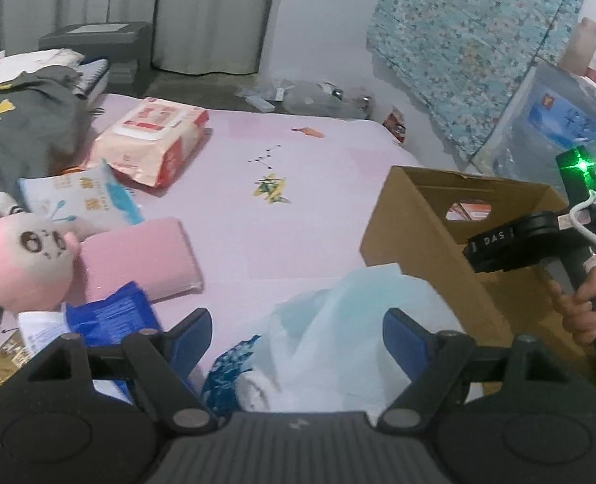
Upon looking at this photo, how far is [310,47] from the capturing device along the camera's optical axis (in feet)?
6.215

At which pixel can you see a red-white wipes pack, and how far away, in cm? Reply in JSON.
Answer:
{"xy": [151, 135], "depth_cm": 41.5}

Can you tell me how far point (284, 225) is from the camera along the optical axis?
422mm

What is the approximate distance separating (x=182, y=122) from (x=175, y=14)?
1909mm

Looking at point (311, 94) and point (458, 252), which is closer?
point (458, 252)

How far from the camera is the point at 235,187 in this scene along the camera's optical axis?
459 mm

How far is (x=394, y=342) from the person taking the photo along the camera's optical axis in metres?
0.123

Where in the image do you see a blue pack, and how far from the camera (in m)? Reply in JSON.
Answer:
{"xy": [113, 316], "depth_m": 0.183}

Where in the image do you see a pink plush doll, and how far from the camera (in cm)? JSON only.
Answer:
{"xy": [22, 259], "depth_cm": 20.8}

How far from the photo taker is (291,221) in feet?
1.413

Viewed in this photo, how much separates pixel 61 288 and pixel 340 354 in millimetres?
221

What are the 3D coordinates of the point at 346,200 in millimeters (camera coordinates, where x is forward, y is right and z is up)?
(486, 67, 58)

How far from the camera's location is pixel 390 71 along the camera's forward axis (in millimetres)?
1712

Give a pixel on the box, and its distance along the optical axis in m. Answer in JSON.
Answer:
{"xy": [413, 235], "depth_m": 0.307}

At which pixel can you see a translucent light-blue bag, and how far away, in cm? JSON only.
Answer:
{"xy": [342, 316], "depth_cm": 22.0}

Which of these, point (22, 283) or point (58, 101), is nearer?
point (22, 283)

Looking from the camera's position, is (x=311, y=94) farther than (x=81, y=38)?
Yes

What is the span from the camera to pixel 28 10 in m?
1.458

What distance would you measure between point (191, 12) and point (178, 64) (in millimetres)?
362

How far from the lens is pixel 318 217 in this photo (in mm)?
444

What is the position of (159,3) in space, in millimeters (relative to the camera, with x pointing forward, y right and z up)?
(1724, -858, 1467)

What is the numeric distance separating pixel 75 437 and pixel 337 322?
0.594ft

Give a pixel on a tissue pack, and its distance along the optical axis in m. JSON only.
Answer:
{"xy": [84, 197], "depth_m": 0.324}
